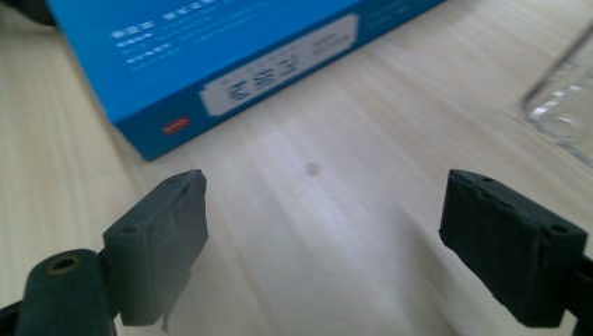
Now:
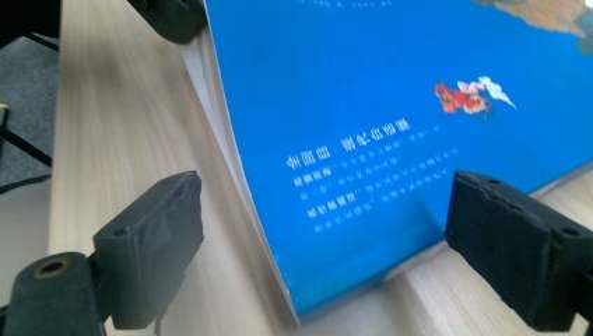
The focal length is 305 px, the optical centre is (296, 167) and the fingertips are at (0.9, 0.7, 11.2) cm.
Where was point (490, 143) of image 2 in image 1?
out of view
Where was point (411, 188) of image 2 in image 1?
[220, 32]
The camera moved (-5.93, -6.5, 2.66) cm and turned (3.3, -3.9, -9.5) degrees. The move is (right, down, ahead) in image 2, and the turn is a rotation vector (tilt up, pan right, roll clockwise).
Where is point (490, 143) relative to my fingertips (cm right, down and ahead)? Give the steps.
In image 1: out of view, so can't triangulate
Depth by eye ≈ 12.4 cm
Right of the camera = (x - centre x) × depth / focal length = (490 - 296) × 12.4 / 305 = 7.9 cm
Down from the camera = (y - centre y) × depth / focal length = (143 - 167) × 12.4 / 305 = -1.0 cm
Offset = (right, down, depth) - fingertips = (7.9, -1.0, 12.4) - (0.9, 0.7, 11.2) = (7.0, -1.7, 1.2) cm
Is that point where the fingertips would close? no
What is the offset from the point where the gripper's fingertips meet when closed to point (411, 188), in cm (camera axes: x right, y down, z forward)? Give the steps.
In image 1: (220, 32)
Lens distortion: small
Corrected for the turn = (220, 32) rotated by (-3.3, 3.9, 9.5) degrees = (264, 45)
Disparity in x = 264 - 411 = -147 px
Pixels from centre = 264 - 296 = -32 px
Depth = (focal length × move right - pixels from centre × move ahead) / disparity = (305 × (-5.93) - (-32) × 2.66) / (-147) = (-1808.65 - (-85.12)) / (-147) = -1723.53 / (-147) = 11.7 cm
Right of the camera = (x - centre x) × depth / focal length = (411 - 296) × 11.7 / 305 = 4.4 cm
Down from the camera = (y - centre y) × depth / focal length = (188 - 167) × 11.7 / 305 = 0.8 cm
Offset = (right, down, depth) - fingertips = (4.4, 0.8, 11.7) - (0.9, 0.7, 11.2) = (3.5, 0.1, 0.5) cm
Is that point where the fingertips would close? maybe
